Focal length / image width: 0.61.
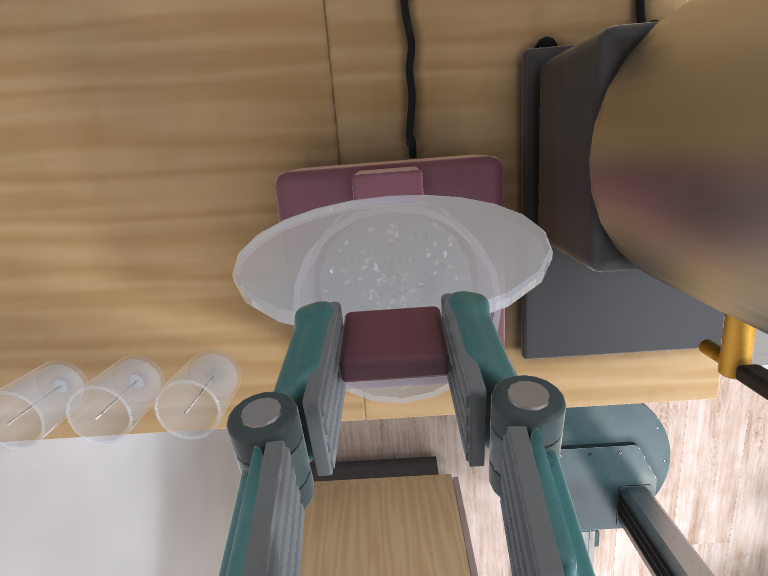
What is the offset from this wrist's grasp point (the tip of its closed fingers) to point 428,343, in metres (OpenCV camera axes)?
(0.009, -0.005, -0.004)

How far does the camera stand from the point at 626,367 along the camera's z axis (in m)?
0.452

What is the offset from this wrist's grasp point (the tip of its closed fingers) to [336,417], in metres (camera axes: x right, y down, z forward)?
(-0.015, 0.013, -0.013)

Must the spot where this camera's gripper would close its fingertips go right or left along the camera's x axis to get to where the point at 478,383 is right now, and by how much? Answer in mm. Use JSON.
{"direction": "right", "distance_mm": 18}

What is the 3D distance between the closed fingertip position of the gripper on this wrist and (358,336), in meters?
0.012

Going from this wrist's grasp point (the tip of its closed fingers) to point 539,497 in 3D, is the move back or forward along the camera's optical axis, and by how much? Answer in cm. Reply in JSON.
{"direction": "back", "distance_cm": 5.6}

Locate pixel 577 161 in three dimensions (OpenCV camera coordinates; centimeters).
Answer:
(12.2, -8.0, 30.2)

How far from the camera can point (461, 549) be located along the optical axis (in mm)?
1175

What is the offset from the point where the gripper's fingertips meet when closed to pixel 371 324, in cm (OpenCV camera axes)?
(-0.7, -0.9, 0.7)

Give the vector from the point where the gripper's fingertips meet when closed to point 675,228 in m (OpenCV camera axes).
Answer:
(0.119, -0.045, 0.066)

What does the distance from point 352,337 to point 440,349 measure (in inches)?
1.01

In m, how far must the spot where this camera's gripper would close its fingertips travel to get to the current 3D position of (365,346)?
0.009

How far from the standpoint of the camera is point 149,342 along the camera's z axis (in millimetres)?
451

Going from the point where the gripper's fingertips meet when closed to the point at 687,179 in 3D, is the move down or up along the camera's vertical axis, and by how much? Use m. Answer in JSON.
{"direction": "up", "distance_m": 0.062}

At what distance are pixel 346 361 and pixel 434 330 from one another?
2.7 centimetres

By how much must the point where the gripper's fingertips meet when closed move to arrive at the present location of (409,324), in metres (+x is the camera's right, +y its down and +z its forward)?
(0.005, -0.009, 0.006)

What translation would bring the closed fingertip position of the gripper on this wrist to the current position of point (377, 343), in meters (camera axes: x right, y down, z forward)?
(-0.005, -0.005, -0.002)

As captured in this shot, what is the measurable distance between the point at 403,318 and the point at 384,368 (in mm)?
21

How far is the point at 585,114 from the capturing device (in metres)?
0.284

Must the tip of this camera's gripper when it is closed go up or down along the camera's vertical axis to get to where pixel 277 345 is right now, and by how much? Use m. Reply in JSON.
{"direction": "down", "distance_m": 0.034}
